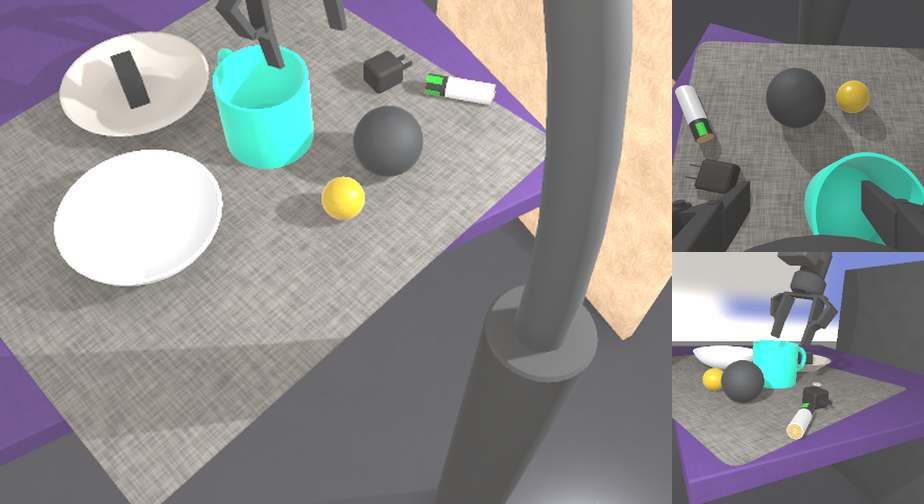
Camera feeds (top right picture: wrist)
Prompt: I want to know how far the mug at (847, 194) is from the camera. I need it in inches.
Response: 8.1in

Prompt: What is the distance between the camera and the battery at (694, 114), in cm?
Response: 21.1cm

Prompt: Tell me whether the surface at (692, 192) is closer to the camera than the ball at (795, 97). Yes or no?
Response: No

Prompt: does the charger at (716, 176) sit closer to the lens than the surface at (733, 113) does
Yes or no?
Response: Yes

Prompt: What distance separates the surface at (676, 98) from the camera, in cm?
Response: 23.9cm

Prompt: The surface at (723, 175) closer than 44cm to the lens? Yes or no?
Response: Yes

